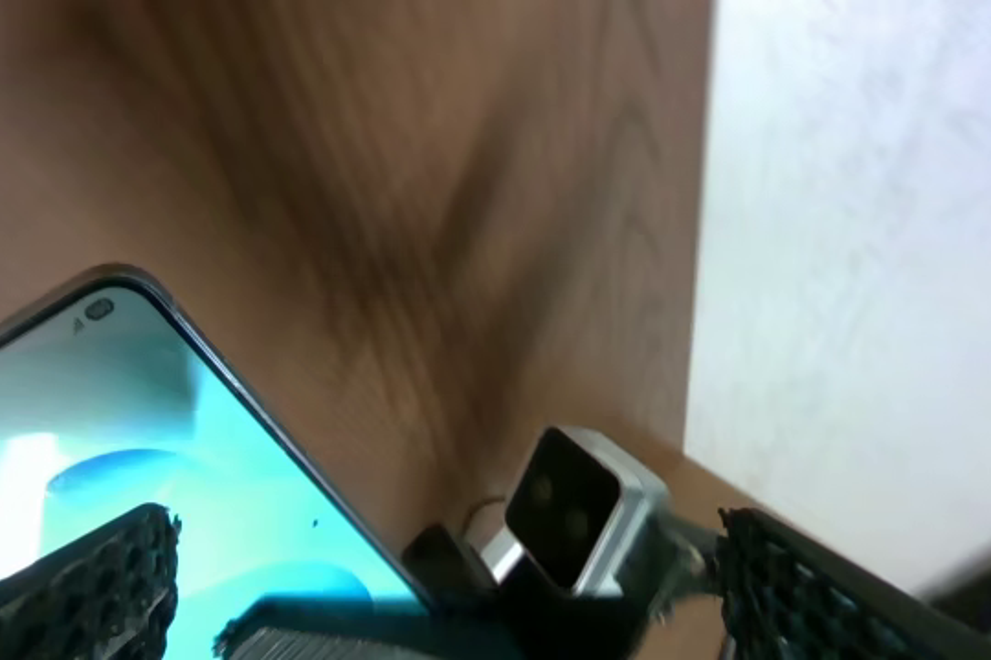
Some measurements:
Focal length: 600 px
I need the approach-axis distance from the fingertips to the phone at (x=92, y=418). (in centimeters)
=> About 1.4 cm
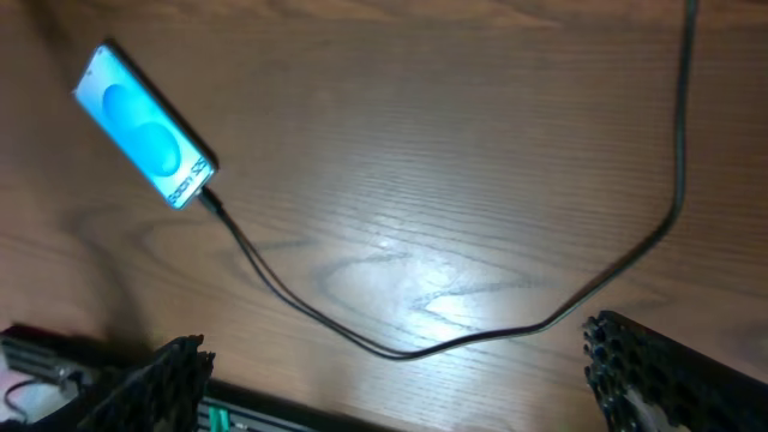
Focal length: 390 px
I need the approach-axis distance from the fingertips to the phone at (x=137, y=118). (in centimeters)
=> About 27.4 cm
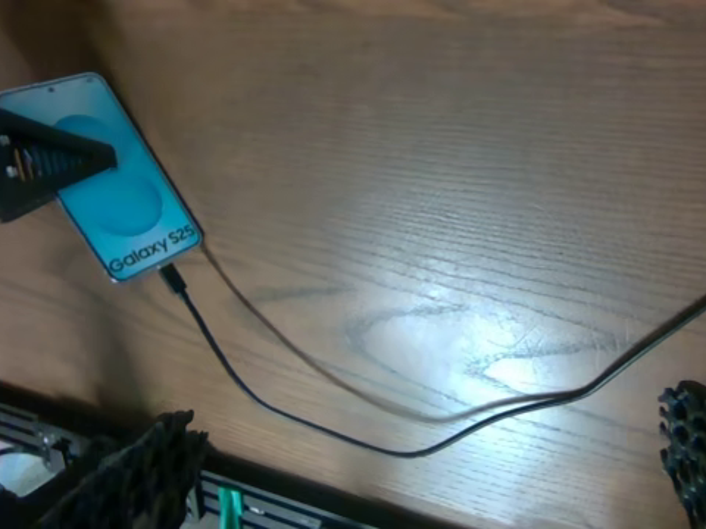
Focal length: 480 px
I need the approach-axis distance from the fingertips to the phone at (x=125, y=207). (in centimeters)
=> About 25.3 cm
